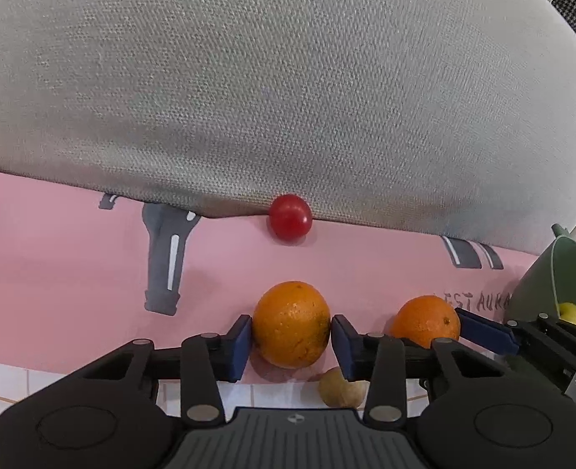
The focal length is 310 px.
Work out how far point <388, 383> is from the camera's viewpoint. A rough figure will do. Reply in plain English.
The range from the camera to point <388, 383> is 7cm.
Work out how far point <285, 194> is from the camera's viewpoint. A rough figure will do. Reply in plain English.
The range from the camera to point <285, 194> is 23cm.
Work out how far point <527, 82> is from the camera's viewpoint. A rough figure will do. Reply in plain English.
The range from the camera to point <527, 82> is 19cm.
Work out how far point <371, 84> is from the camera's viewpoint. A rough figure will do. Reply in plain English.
The range from the camera to point <371, 84> is 18cm.
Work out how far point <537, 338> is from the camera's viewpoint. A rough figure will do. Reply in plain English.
The range from the camera to point <537, 338> is 13cm.
